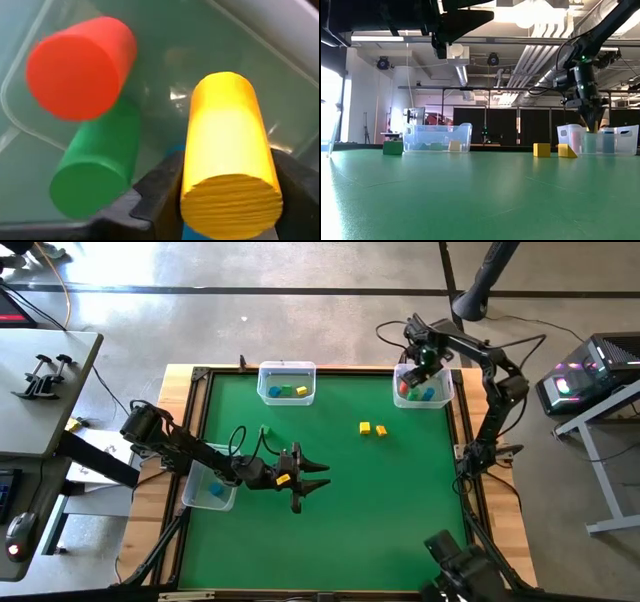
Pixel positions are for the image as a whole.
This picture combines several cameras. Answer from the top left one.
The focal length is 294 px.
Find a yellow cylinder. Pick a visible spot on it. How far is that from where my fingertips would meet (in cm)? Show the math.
Where the fingertips would meet: pixel (230, 162), depth ≈ 10.9 cm
Yellow cylinder: pixel (228, 158), depth ≈ 8.2 cm
Ahead = object depth - fingertip depth = 8.2 - 10.9 = -2.7 cm
Right of the fingertips ≈ -0.3 cm
Down from the fingertips ≈ -0.6 cm
Total distance = √(ahead² + right² + down²) = √((-2.7)² + (-0.3)² + (-0.6)²) = 2.8 cm
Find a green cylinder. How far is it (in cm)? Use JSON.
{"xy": [96, 160], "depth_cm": 11.3}
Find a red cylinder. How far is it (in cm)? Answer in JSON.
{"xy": [80, 66], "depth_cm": 9.6}
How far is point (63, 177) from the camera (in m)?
0.114
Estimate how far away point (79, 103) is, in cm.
10.1
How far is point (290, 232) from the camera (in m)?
0.081
